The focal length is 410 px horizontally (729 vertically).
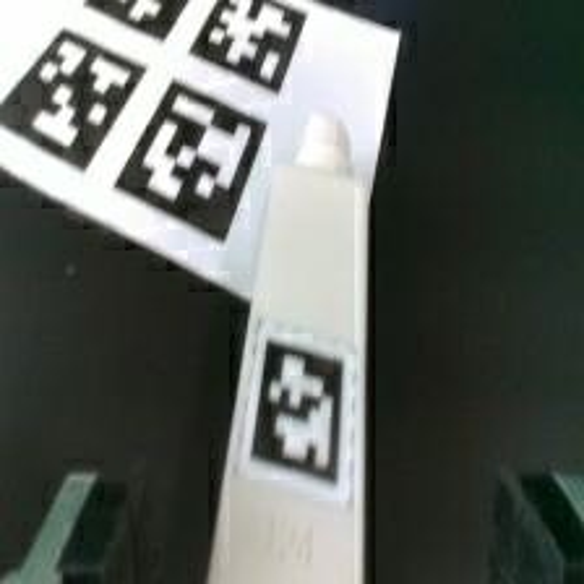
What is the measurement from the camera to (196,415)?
0.417 feet

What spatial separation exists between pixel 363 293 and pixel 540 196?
0.112 metres

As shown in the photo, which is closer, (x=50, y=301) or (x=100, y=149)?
(x=50, y=301)

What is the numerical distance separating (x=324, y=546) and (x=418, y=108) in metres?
0.147

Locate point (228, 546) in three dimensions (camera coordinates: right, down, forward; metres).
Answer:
(-0.014, 0.029, 0.083)

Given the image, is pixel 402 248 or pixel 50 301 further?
pixel 402 248

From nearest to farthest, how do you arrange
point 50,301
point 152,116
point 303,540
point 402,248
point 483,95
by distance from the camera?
point 303,540, point 50,301, point 402,248, point 152,116, point 483,95

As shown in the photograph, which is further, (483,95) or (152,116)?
(483,95)

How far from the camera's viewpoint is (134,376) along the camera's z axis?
0.131 metres

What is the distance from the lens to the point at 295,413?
0.095 meters

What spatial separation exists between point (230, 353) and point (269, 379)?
0.134 feet

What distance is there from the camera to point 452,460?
127 mm

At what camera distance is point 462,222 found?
0.169m

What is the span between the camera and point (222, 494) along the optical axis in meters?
0.087

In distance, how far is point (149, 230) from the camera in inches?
6.12

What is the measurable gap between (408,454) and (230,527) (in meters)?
0.064

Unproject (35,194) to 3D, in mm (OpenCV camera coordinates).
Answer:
(-101, -20, 159)

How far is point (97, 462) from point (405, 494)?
0.090m

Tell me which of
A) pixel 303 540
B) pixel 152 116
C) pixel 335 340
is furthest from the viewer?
pixel 152 116

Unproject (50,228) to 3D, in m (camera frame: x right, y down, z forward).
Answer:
(-0.091, -0.012, 0.153)

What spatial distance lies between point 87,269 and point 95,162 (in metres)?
0.034

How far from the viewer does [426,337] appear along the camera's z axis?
5.70 inches

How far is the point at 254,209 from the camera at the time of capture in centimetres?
16.3
